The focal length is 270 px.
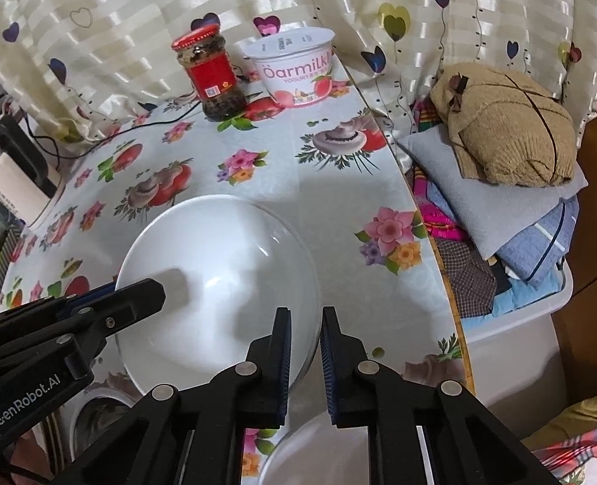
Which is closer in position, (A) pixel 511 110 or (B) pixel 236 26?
(A) pixel 511 110

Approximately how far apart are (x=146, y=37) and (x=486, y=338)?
83.5 centimetres

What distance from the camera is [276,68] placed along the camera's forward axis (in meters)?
0.27

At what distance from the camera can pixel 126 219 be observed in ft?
0.91

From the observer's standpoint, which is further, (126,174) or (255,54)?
(126,174)

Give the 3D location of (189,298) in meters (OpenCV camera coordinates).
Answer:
(-0.067, 0.034, 0.155)

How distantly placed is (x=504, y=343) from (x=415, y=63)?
2.403 ft

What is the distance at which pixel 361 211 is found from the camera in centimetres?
20.9

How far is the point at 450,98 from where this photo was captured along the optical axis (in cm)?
35.2

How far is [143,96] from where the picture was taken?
0.40 meters

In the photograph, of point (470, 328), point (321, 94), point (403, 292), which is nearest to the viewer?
point (403, 292)

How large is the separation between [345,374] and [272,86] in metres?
0.33

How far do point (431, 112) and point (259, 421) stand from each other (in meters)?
0.57

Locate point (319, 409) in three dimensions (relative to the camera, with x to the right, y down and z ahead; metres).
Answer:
(0.013, 0.102, 0.142)

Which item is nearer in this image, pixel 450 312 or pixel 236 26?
pixel 450 312

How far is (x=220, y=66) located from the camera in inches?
10.81

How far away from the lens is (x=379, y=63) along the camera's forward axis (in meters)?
0.33

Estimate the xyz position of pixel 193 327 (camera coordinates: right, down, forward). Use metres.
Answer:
(-0.064, 0.052, 0.150)

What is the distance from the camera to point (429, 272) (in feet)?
0.54

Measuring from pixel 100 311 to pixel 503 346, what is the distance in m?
0.85

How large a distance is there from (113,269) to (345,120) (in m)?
0.30

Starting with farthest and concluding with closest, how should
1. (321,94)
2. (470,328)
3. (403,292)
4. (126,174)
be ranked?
(470,328) → (126,174) → (321,94) → (403,292)

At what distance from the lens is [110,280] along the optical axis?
233 mm
